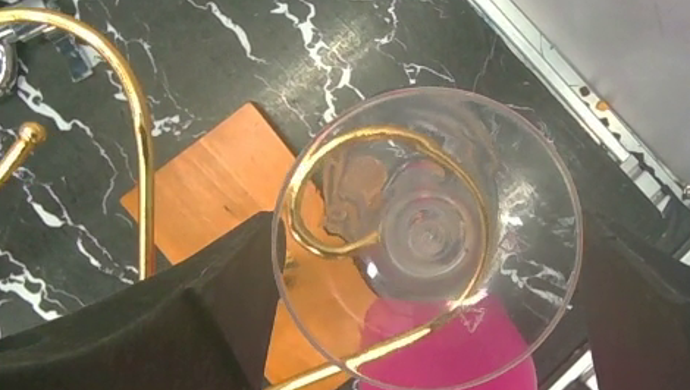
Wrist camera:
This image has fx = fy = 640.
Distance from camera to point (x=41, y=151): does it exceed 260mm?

Yes.

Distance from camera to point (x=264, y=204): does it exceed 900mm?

No.

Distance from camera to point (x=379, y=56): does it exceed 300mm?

Yes.

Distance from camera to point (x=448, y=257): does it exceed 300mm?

No.

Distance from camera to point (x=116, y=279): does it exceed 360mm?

Yes.

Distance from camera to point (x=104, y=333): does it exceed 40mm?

Yes.

